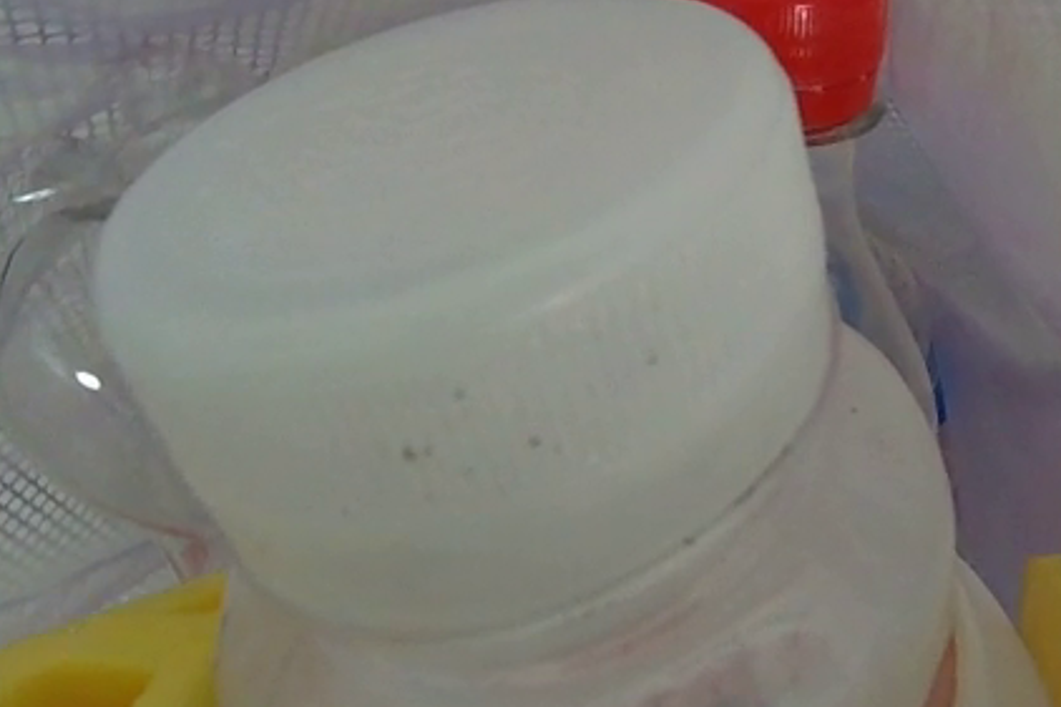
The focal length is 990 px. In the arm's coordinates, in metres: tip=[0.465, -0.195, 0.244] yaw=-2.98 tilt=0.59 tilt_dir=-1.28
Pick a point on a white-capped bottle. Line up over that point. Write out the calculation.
White-capped bottle: pixel (468, 358)
Spot straight below the gripper: (685, 608)
Offset right in the picture ≈ -0.008 m
Offset up in the picture ≈ 0.024 m
Picture right, in the arm's axes = (cos(yaw), sin(yaw)) = (cos(-2.98), sin(-2.98)) = (-0.987, -0.161)
Picture up, in the arm's axes = (-sin(yaw), cos(yaw)) = (0.161, -0.987)
Move = offset right * picture right + offset up * picture up = -0.008 * (-0.987, -0.161) + 0.024 * (0.161, -0.987) = (0.012, -0.022) m
New position = tip + move = (0.465, -0.195) + (0.012, -0.022) = (0.477, -0.217) m
Distance to move = sqrt(0.012^2 + (-0.022)^2) = 0.025 m
Lined up already (within 0.02 m)? 0.025 >= 0.02, so no
